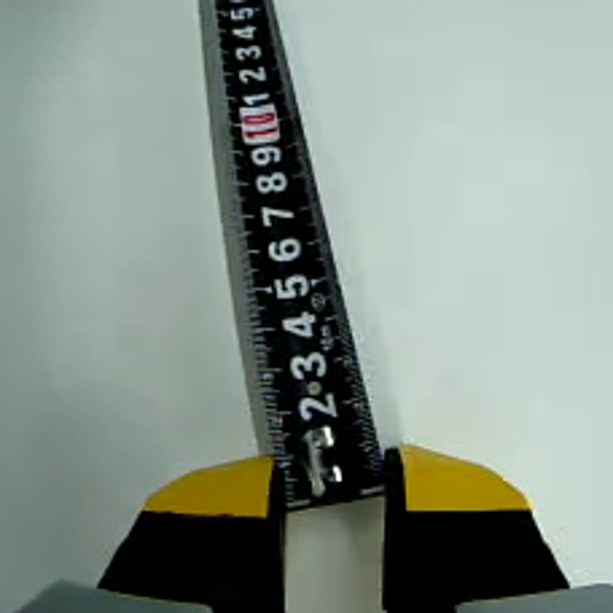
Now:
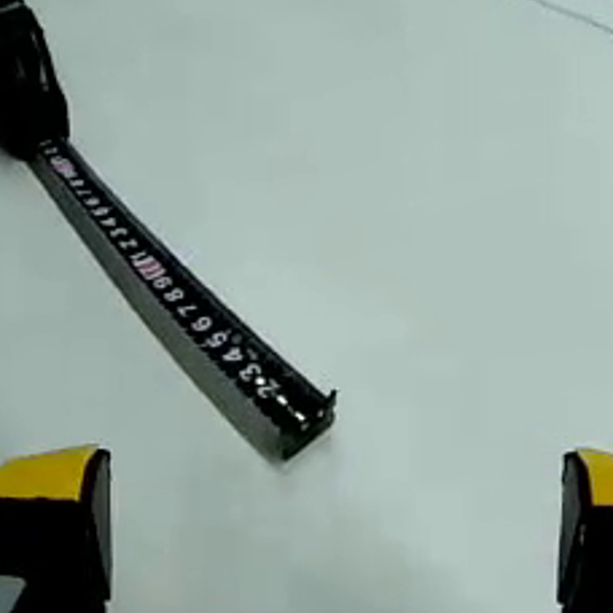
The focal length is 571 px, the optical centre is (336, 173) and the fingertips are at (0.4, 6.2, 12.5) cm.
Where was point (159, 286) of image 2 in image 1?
[254, 141]
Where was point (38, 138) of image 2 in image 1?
out of view
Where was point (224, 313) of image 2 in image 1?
[312, 210]
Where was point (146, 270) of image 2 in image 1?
[251, 116]
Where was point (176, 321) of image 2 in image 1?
[242, 196]
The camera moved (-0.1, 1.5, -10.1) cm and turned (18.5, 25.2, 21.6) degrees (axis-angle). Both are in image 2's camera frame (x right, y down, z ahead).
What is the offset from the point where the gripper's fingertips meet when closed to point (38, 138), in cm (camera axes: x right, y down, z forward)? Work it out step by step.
In image 1: out of view, so can't triangulate
Estimated depth ≈ 30.1 cm
Right of the camera ≈ -17.4 cm
Down from the camera ≈ -2.1 cm
From the fingertips = (right, down, depth) − fingertips = (-17.4, -2.1, 30.1) − (0.4, 6.2, 12.5) = (-17.8, -8.3, 17.6) cm
Between the fingers? no
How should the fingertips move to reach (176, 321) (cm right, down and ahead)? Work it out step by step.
In image 1: (242, 196)
Lens distortion: small
Corrected for the turn = (242, 196) rotated by (-18.5, -25.2, -21.6) degrees = (-13, 515)
Disparity in y = 515 − 321 = 194 px
Pixels from centre = 515 − 173 = 342 px
Depth = (focal length × move down − pixels from centre × move ahead) ÷ disparity = (571 × 1.5 − 342 × (-10.1)) ÷ 194 = (856.5 − (-3454.2)) ÷ 194 = 4310.7 ÷ 194 = 22.2 cm
Right of the camera ≈ -6.6 cm
Down from the camera ≈ 6.0 cm
From the fingertips = (right, down, depth) − fingertips = (-6.6, 6.0, 22.2) − (0.4, 6.2, 12.5) = (-7.0, -0.2, 9.7) cm
Between the fingers? no
